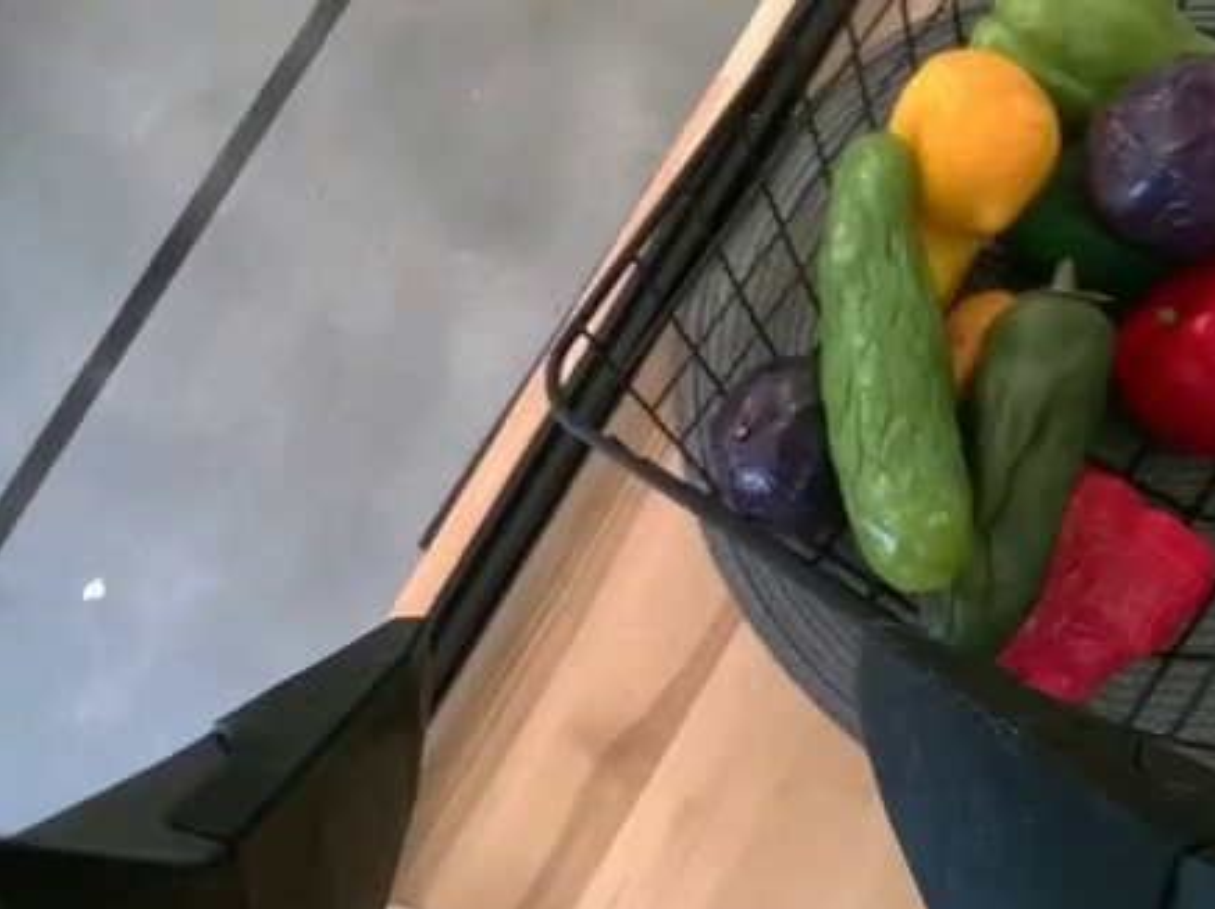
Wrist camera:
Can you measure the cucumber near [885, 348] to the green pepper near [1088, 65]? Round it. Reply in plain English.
A straight line from the cucumber near [885, 348] to the green pepper near [1088, 65] would be 14 centimeters long.

